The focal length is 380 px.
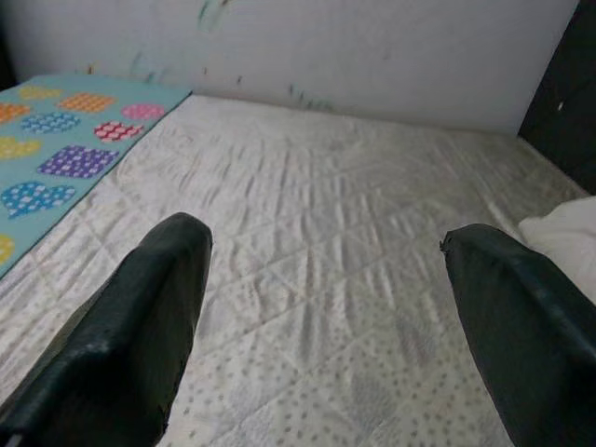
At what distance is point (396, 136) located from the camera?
4.118 feet

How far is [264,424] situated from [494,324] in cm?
42.4

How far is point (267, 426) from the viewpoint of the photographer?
1.426 feet

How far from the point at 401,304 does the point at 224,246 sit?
1.058 feet

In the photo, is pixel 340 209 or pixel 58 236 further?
pixel 340 209

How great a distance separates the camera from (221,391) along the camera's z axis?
463 mm

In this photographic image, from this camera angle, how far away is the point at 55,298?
55.0 centimetres

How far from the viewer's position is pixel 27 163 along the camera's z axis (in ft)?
2.770

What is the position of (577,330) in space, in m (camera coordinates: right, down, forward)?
(0.044, 0.017, 0.060)

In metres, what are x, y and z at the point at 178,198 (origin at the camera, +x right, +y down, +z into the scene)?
(-0.253, -0.045, 0.795)

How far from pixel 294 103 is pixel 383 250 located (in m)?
0.828

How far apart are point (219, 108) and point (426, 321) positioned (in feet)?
3.209

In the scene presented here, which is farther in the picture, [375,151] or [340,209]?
[375,151]

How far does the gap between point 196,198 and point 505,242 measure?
0.767m

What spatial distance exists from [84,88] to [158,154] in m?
0.521

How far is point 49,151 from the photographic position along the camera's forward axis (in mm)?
897

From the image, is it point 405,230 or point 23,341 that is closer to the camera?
point 23,341

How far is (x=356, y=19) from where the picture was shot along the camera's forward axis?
4.041 ft

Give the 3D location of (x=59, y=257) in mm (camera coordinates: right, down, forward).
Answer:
(-393, 61, 620)

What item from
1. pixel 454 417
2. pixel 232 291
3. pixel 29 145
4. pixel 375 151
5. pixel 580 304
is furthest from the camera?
pixel 375 151

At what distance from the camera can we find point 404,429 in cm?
45.2

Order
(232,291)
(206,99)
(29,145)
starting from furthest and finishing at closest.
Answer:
(206,99)
(29,145)
(232,291)

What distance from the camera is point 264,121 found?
121.5 centimetres
